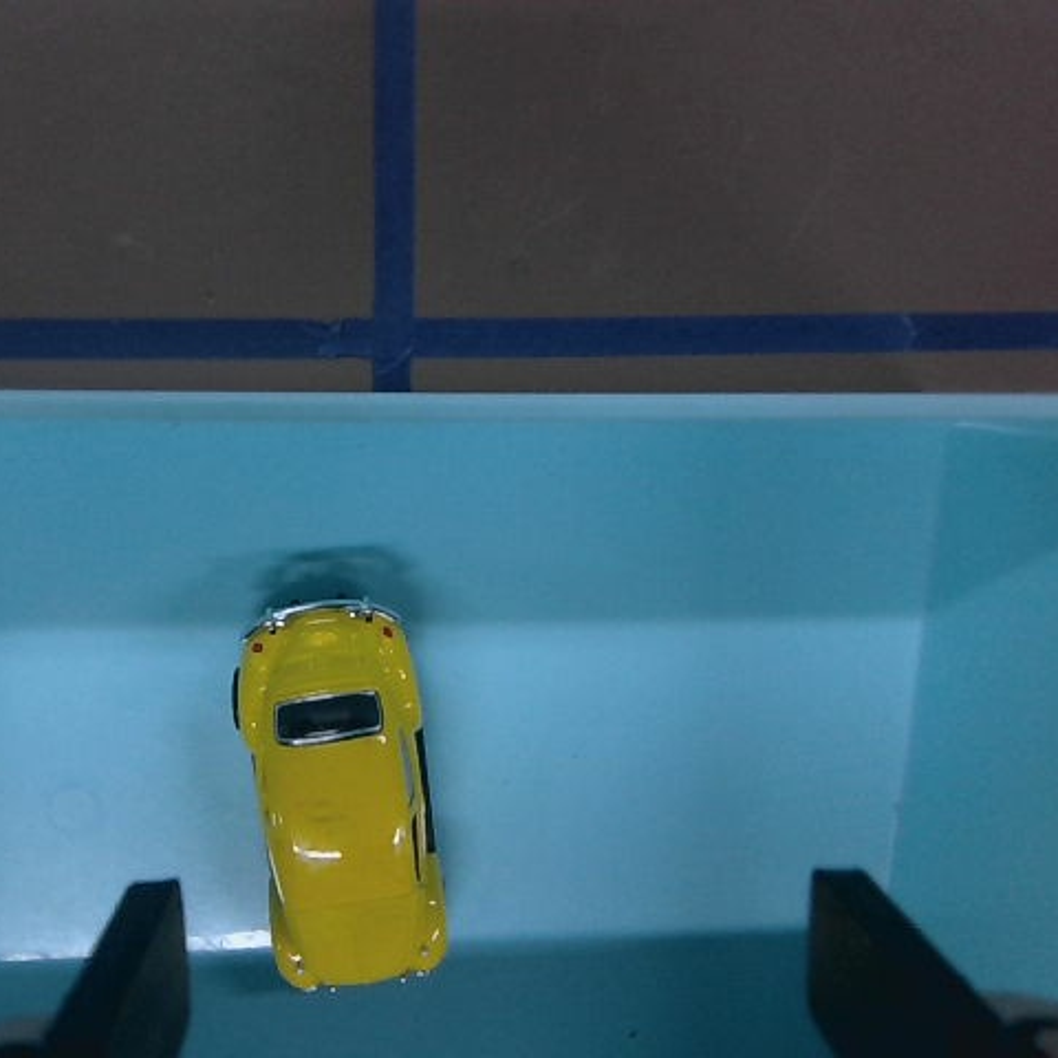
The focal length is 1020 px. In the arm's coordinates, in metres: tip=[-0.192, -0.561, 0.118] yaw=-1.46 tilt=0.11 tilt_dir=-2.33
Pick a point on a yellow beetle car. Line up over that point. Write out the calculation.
Yellow beetle car: pixel (325, 682)
Going straight down, the gripper lands at: (429, 673)
Gap right in the image ~ -0.027 m
Gap up in the image ~ 0.010 m
Image right, in the arm's axes = (cos(yaw), sin(yaw)) = (cos(-1.46), sin(-1.46)) = (0.111, -0.994)
Image up, in the arm's axes = (-sin(yaw), cos(yaw)) = (0.994, 0.111)
Move = gap right * image right + gap up * image up = -0.027 * (0.111, -0.994) + 0.010 * (0.994, 0.111) = (0.007, 0.028) m
Goal = tip + move = (-0.192, -0.561) + (0.007, 0.028) = (-0.185, -0.533) m
Distance to move = sqrt(0.007**2 + 0.028**2) = 0.029 m
Lined up already (within 0.02 m)? 0.029 >= 0.02, so no
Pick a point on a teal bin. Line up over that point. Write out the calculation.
Teal bin: pixel (741, 644)
Going straight down, the gripper lands at: (429, 673)
Gap right in the image ~ 0.085 m
Gap up in the image ~ 0.005 m
Image right, in the arm's axes = (cos(yaw), sin(yaw)) = (cos(-1.46), sin(-1.46)) = (0.111, -0.994)
Image up, in the arm's axes = (-sin(yaw), cos(yaw)) = (0.994, 0.111)
Move = gap right * image right + gap up * image up = 0.085 * (0.111, -0.994) + 0.005 * (0.994, 0.111) = (0.014, -0.084) m
Goal = tip + move = (-0.192, -0.561) + (0.014, -0.084) = (-0.178, -0.645) m
Distance to move = sqrt(0.014**2 + (-0.084)**2) = 0.085 m
Lined up already (within 0.02 m)? 0.085 >= 0.02, so no
